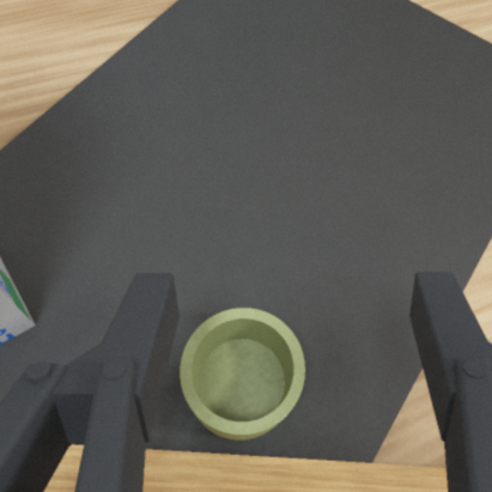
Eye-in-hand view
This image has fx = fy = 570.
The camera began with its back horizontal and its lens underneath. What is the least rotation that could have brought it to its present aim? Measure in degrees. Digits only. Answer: 25
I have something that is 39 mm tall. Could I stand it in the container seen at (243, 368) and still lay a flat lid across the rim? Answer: no
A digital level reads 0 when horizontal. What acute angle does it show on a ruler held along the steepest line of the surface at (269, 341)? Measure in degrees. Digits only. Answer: 86
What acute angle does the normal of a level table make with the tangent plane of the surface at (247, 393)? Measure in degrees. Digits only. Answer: 90
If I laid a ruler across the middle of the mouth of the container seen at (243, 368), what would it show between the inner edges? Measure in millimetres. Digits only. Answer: 38
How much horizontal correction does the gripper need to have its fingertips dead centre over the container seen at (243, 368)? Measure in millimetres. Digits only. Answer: 11
